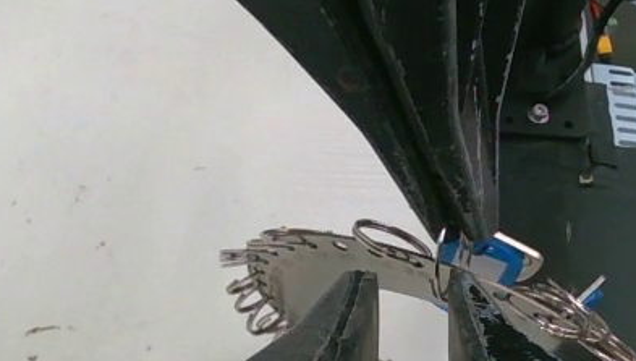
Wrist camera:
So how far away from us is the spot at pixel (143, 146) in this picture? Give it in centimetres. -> 45.7
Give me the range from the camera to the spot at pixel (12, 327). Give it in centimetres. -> 39.7
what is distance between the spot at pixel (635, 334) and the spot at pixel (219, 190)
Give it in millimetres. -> 258
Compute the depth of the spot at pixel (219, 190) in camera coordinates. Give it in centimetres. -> 43.7
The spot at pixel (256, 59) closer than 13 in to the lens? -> nope
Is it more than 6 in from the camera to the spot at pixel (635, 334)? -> yep
